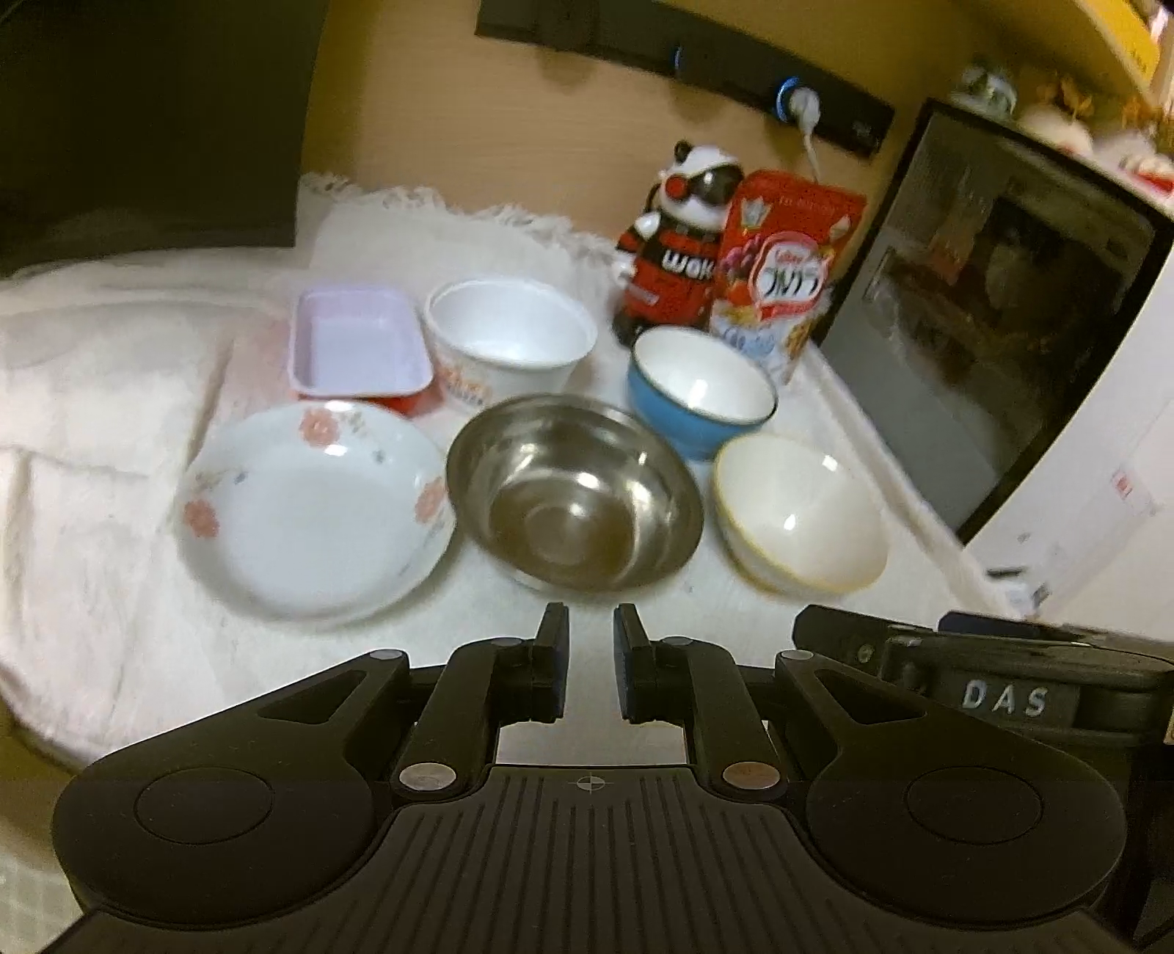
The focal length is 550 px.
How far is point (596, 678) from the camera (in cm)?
32.8
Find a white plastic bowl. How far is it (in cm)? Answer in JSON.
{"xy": [800, 525], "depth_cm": 45.1}
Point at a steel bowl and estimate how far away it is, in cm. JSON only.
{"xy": [560, 485], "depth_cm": 43.0}
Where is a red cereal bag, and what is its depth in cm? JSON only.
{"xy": [789, 227], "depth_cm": 52.6}
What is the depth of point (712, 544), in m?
0.431
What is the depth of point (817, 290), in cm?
59.9
